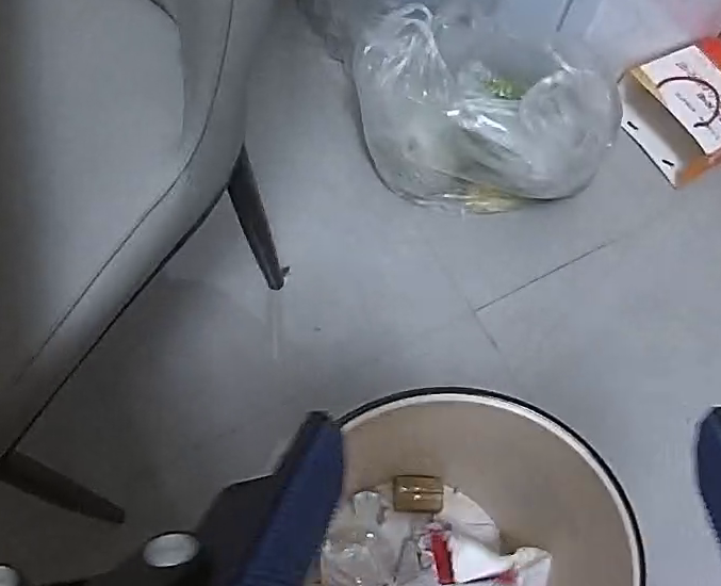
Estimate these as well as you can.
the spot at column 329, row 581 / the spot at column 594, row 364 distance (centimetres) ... 50.8
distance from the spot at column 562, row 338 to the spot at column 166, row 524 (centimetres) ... 59.5
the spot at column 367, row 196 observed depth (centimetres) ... 97.3
